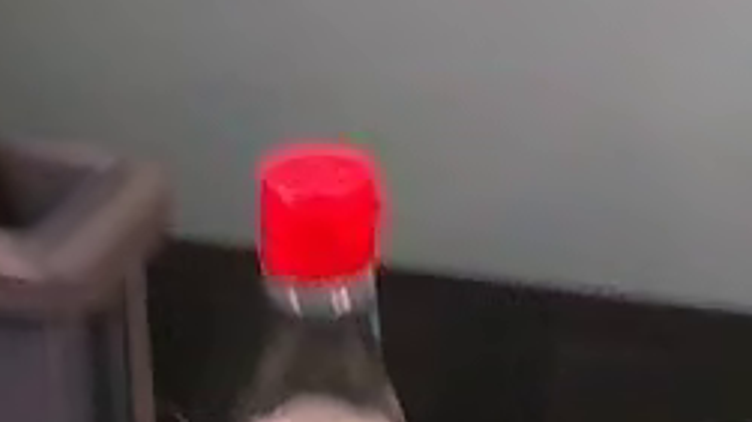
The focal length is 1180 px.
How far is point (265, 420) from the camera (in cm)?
30.0
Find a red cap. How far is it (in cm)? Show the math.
Pixel: (316, 187)
Endpoints: (322, 145), (322, 279)
Size in pixels = 279 - 145 = 134 px
Actual size ~ 3.3 cm
Distance = focal length * actual size / size in pixels = 1180 * 3.3 / 134 = 29.1 cm
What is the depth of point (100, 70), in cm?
91.3
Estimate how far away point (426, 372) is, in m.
0.493
